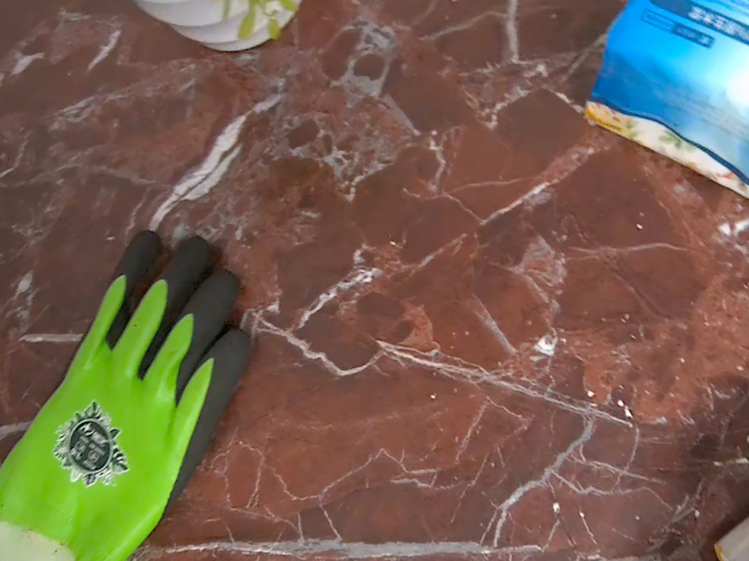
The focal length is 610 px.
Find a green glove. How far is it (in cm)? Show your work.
Pixel: (114, 444)
Opposite edges: (38, 414), (174, 494)
Span in pixels = √((174 - 38)² + (494 - 414)²) = 158 px
Real span ≈ 9.3 cm
Distance = focal length · real span / span in pixels = 610 · 9.3 / 158 = 35.9 cm
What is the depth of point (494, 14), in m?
0.352
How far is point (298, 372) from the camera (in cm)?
34.6
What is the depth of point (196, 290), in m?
0.343
